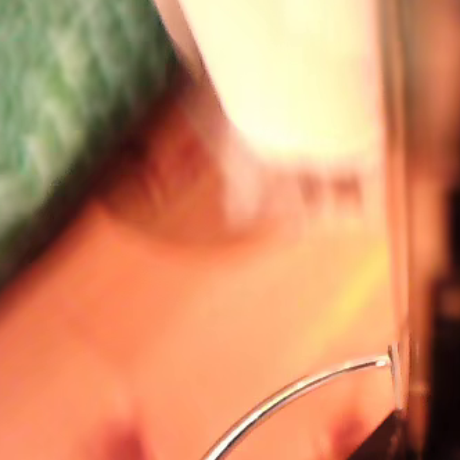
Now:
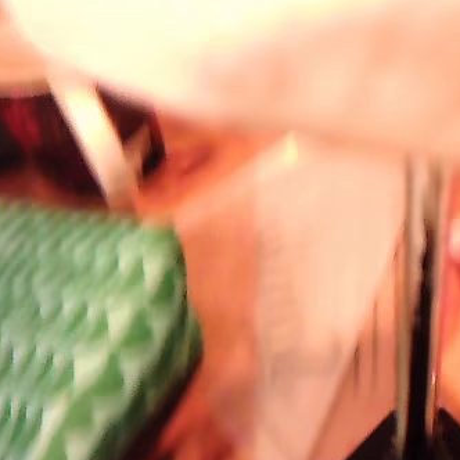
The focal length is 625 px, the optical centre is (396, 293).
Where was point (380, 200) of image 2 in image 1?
out of view
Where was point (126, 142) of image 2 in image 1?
out of view
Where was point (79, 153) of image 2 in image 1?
out of view
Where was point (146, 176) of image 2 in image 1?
out of view
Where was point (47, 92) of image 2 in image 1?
out of view
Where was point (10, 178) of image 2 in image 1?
out of view
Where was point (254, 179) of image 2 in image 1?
out of view
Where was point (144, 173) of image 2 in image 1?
out of view
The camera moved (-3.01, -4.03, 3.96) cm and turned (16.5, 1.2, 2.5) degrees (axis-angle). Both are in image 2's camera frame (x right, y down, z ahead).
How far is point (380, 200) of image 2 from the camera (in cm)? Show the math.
In image 1: out of view, so can't triangulate
Depth ≈ 35.1 cm
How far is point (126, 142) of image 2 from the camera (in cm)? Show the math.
In image 1: out of view, so can't triangulate
Depth ≈ 33.7 cm
